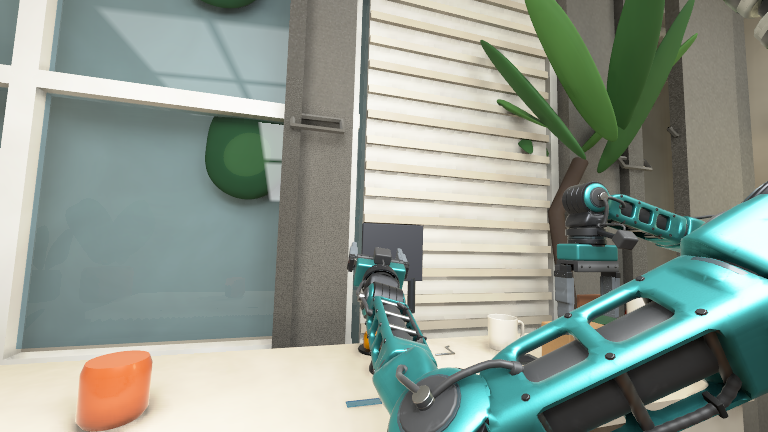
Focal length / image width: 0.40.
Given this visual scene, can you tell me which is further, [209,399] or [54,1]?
[54,1]

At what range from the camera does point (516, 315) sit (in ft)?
4.912

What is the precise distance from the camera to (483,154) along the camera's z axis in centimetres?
148.8

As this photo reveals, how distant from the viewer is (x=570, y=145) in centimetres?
132.3

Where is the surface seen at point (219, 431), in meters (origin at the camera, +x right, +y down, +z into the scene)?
(-0.273, 0.358, 0.532)

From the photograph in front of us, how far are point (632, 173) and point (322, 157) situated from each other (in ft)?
5.043

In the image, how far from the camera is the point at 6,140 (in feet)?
3.356

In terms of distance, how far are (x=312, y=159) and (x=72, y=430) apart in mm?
929

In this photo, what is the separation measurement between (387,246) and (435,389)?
58.9cm

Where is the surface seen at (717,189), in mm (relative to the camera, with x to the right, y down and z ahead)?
(1781, -142, 1710)

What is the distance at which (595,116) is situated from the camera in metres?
1.301

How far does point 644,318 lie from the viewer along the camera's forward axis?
0.721 feet

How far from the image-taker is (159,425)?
54.4cm

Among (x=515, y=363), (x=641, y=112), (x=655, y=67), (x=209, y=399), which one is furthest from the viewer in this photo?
(x=641, y=112)

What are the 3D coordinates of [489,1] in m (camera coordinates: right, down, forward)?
(0.515, -1.047, 1.564)

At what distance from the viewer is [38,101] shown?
1.067 m

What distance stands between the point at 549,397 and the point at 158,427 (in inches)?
25.06

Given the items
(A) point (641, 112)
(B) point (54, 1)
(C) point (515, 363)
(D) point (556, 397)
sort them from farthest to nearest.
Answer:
(A) point (641, 112) → (B) point (54, 1) → (C) point (515, 363) → (D) point (556, 397)

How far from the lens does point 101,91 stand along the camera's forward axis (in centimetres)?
110.5

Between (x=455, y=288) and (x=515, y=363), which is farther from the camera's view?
(x=455, y=288)

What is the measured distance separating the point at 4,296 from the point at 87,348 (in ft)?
1.028

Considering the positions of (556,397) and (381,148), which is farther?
(381,148)

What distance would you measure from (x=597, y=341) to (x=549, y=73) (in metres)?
1.820
